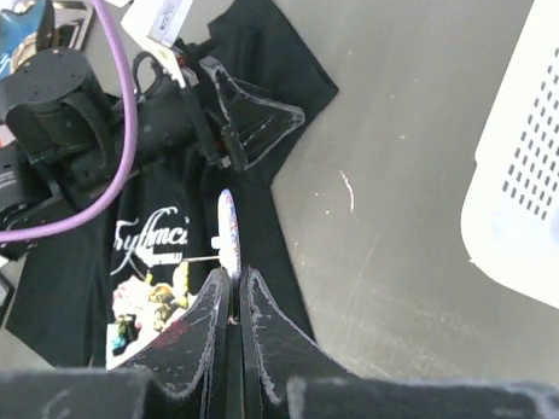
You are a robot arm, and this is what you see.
the brooch at pixel [227, 228] camera depth: 6 inches
the spot at pixel [225, 260] camera range: 6 inches
straight-line distance the spot at pixel [225, 260] to the spot at pixel [62, 153]: 10 inches
how much farther the spot at pixel [204, 250] is than the spot at pixel [417, 266]: 5 inches
